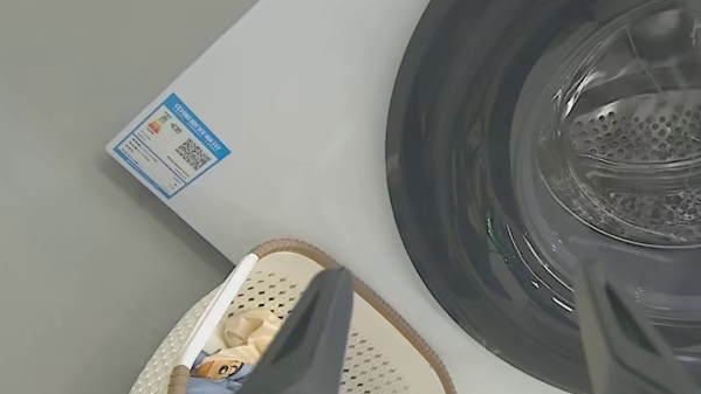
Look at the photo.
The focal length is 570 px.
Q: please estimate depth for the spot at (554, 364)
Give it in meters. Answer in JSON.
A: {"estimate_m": 0.523}
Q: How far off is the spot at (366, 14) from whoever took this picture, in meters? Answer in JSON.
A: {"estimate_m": 0.427}
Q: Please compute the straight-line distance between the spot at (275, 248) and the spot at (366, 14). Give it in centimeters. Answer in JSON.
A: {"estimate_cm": 22.1}
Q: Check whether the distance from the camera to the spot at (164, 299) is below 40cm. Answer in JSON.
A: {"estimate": false}
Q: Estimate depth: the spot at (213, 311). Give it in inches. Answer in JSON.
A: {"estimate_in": 17.0}
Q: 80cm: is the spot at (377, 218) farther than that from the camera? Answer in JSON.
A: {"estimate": false}
